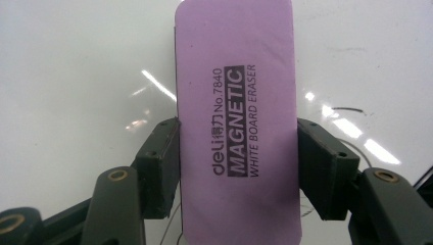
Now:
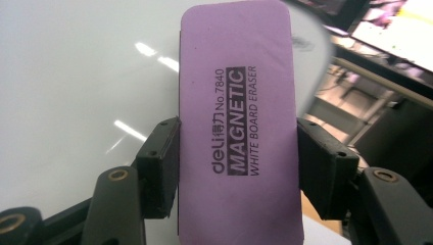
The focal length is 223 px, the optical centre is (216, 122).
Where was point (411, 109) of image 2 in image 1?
out of view
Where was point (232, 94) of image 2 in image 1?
moved
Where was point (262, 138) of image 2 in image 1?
moved
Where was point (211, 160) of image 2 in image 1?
moved
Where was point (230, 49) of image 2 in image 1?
moved
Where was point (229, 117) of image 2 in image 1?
moved
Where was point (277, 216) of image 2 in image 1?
moved
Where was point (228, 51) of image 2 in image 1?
moved
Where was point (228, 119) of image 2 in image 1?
moved
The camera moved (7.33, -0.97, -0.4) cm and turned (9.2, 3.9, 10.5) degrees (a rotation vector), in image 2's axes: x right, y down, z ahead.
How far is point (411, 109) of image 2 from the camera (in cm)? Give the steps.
Same point in image 1: out of view, so can't triangulate
Depth ≈ 130.5 cm
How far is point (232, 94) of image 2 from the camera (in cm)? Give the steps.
Same point in image 1: it moved, so can't triangulate
Depth ≈ 8.7 cm
